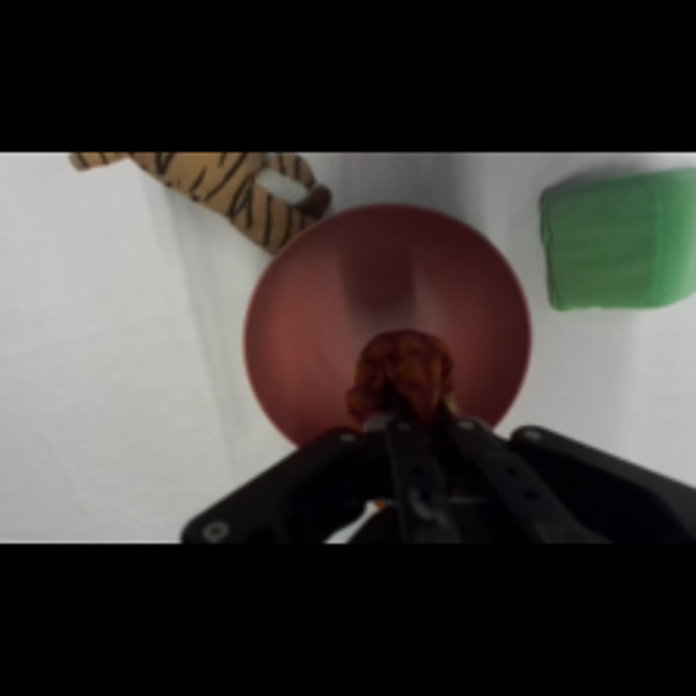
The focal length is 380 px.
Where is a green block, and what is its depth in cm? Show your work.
Pixel: (629, 243)
Opposite edges: (617, 181), (622, 305)
Span in the image = √((622 − 617)² + (305 − 181)²) = 124 px
Real span ≈ 7.3 cm
Depth = focal length × real span / span in the image = 380 × 7.3 / 124 = 22.4 cm
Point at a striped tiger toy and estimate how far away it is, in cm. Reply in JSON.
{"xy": [271, 200], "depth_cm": 21.0}
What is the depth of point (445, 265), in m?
0.250
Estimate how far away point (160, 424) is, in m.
0.317
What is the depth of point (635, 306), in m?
0.230
